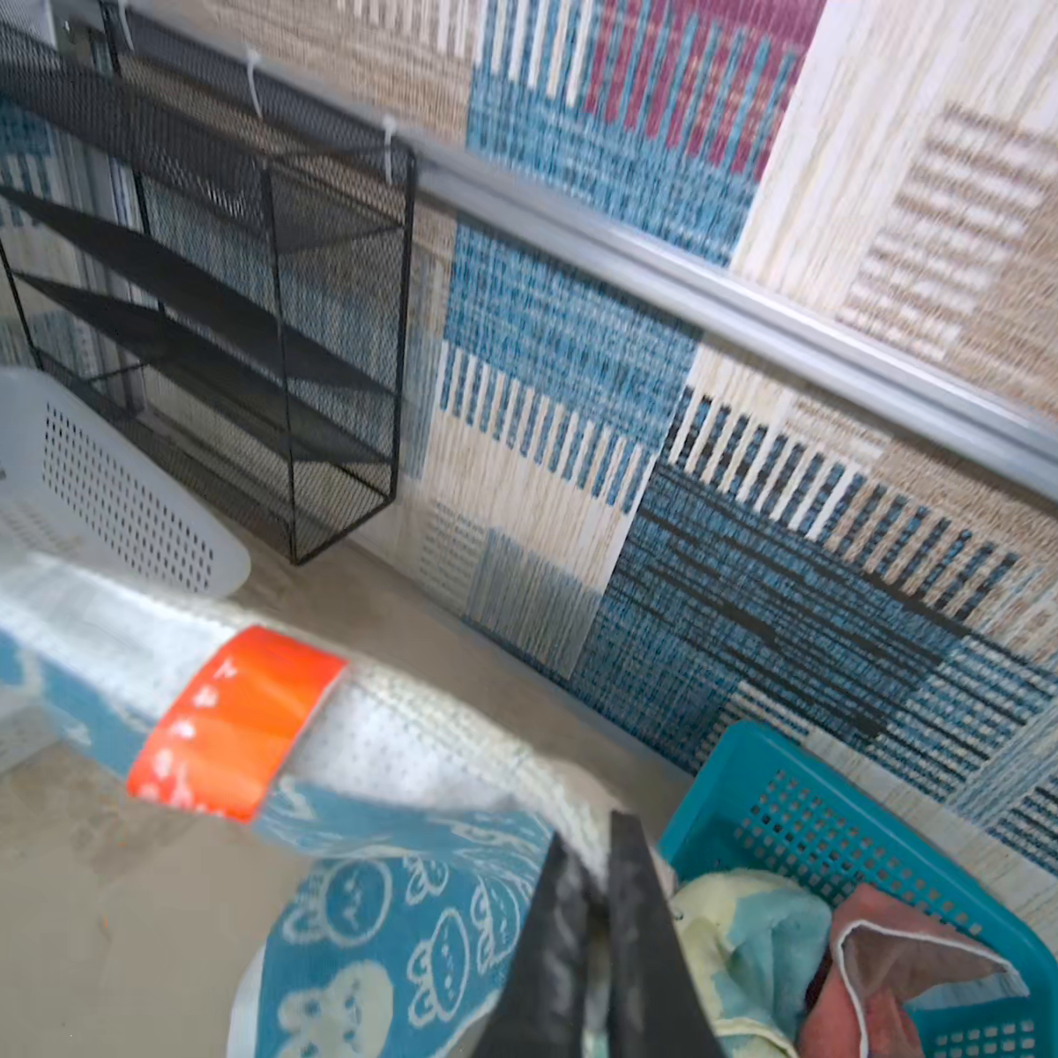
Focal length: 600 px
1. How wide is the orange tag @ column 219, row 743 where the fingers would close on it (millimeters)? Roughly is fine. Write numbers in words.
nineteen millimetres
